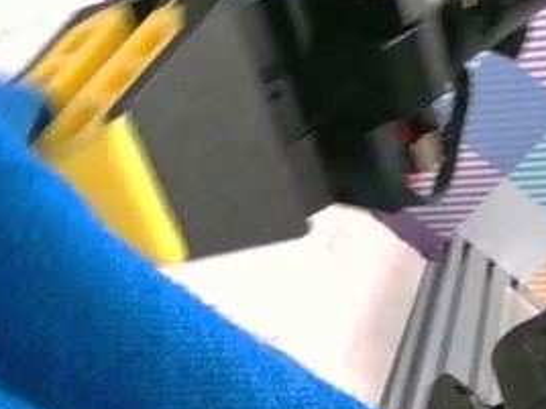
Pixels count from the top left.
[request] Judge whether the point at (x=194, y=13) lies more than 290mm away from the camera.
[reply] No.
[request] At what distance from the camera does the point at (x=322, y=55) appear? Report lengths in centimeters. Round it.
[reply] About 18cm.
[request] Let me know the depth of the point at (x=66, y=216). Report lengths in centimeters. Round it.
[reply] About 7cm.
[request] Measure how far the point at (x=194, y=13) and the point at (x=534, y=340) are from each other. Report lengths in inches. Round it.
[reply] About 13in.
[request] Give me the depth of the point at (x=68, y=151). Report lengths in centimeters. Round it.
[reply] About 16cm.
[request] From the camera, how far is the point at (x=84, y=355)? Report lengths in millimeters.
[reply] About 68mm.
